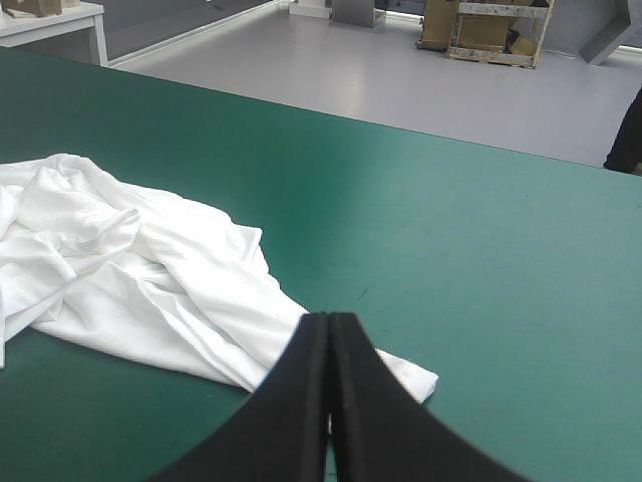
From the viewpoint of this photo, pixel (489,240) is 0.524 m away.
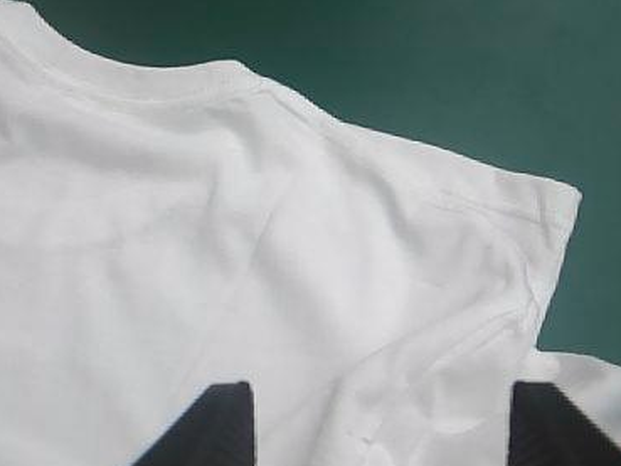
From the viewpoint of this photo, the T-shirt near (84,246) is 0.398 m away.
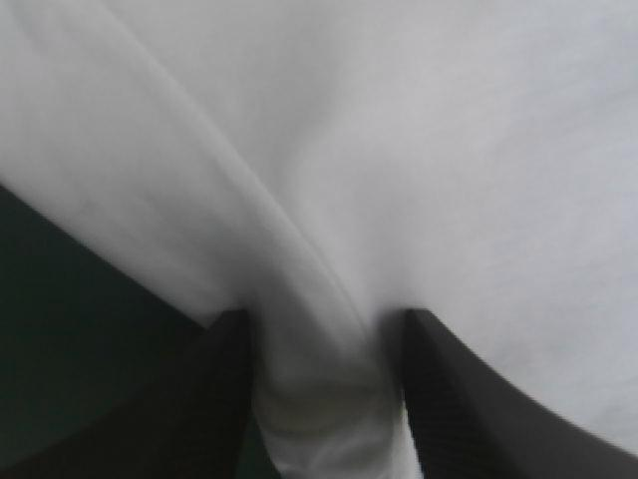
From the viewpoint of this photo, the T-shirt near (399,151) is 0.116 m away.
